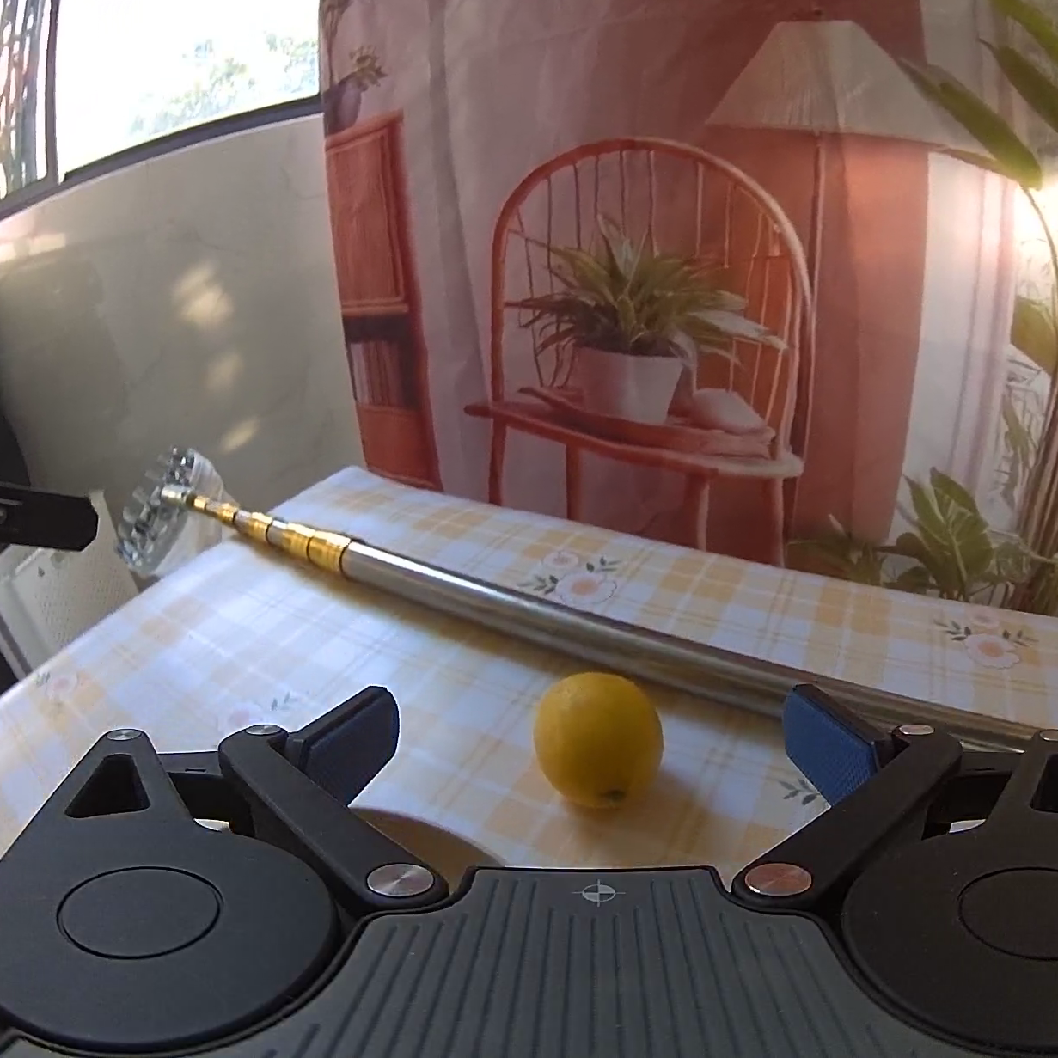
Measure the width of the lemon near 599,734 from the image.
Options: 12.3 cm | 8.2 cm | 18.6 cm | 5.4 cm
5.4 cm
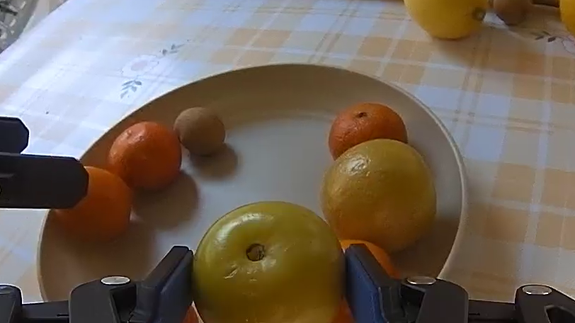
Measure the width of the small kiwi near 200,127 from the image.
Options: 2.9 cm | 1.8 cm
2.9 cm
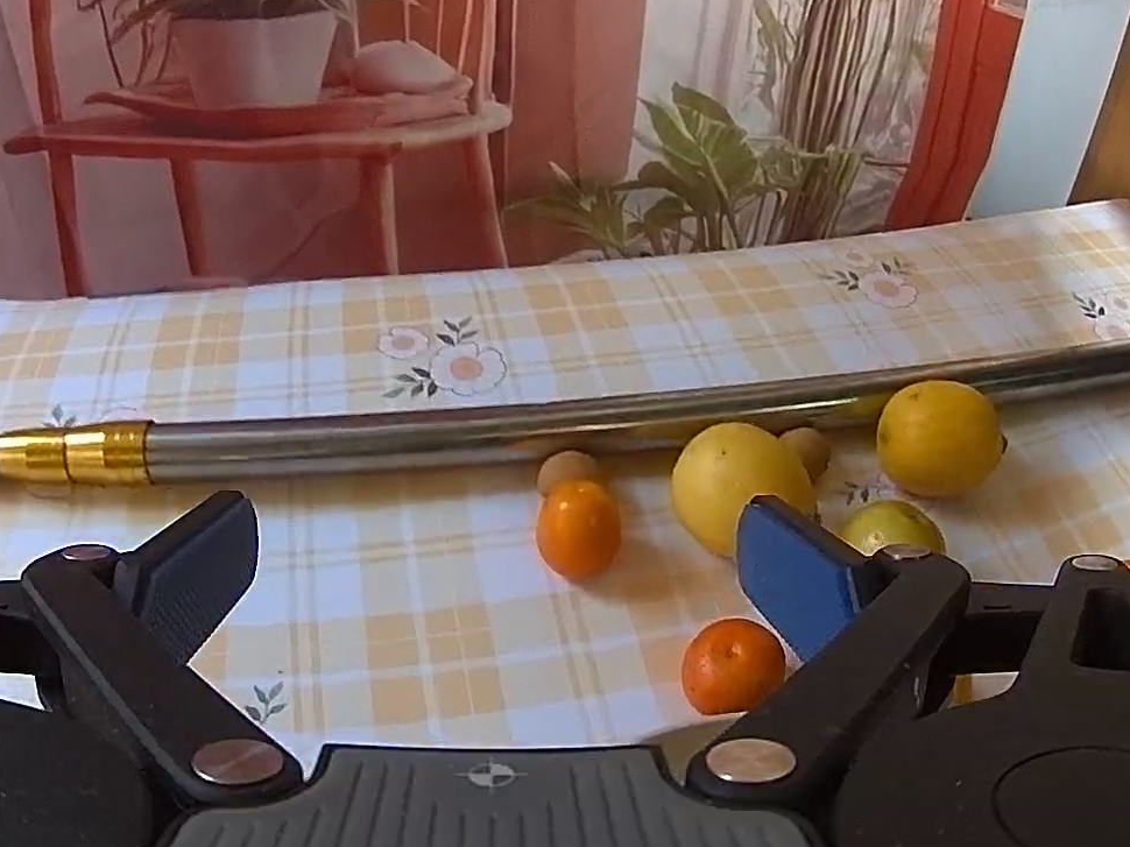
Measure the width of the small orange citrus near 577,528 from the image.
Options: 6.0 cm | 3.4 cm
3.4 cm
